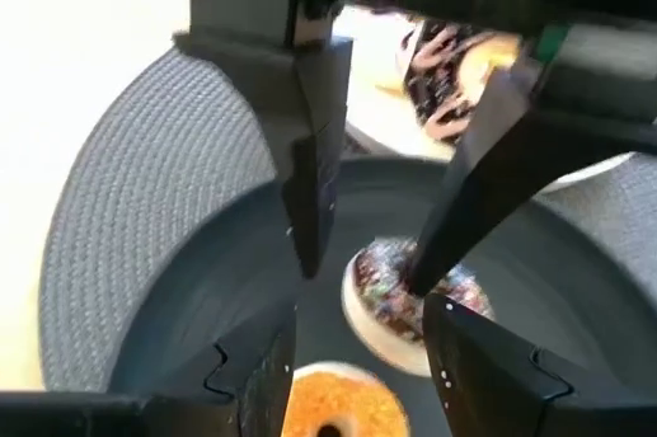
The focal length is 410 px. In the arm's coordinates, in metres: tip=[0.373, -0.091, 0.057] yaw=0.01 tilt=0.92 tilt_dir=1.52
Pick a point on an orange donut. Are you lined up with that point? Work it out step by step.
Orange donut: at (333, 409)
Spot straight below the gripper: (350, 318)
Error right in the picture ≈ -0.002 m
Error up in the picture ≈ -0.020 m
Picture right, in the arm's axes = (cos(yaw), sin(yaw)) = (cos(0.01), sin(0.01)) = (1.000, 0.010)
Picture up, in the arm's axes = (-sin(yaw), cos(yaw)) = (-0.010, 1.000)
Move = error right × picture right + error up × picture up = -0.002 × (1.000, 0.010) + (-0.020) × (-0.010, 1.000) = (-0.002, -0.020) m
New position = tip + move = (0.373, -0.091) + (-0.002, -0.020) = (0.371, -0.111) m
Length of the move = √((-0.002)² + (-0.020)²) = 0.02010 m
Lined up (within 0.02 m)? 0.02010 ≥ 0.02, so no
